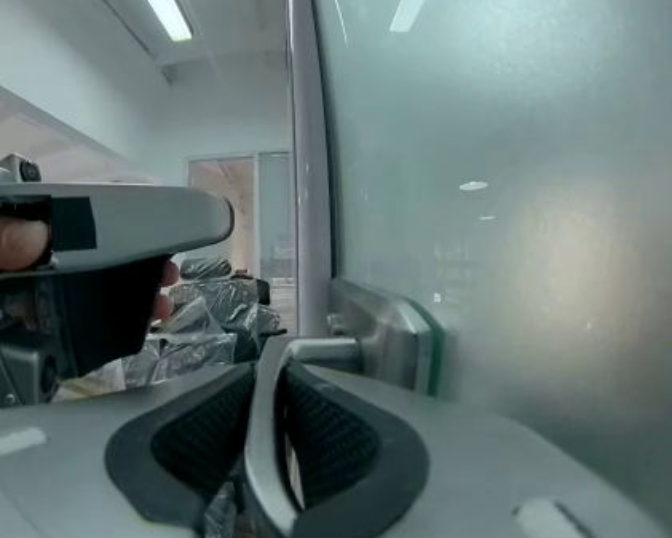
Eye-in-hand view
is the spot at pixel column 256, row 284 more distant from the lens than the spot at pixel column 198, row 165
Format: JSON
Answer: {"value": false}
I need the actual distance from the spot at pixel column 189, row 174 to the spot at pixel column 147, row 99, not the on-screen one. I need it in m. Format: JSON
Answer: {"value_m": 1.20}
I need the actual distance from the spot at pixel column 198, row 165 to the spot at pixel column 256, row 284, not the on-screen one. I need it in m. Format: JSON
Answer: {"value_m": 2.22}
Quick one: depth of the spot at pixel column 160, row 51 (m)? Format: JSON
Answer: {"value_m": 1.86}
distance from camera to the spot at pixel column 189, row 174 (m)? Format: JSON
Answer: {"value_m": 2.67}
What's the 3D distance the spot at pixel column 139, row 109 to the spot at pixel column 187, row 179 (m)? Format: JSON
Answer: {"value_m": 1.14}
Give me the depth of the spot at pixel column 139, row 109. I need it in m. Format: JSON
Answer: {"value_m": 1.97}
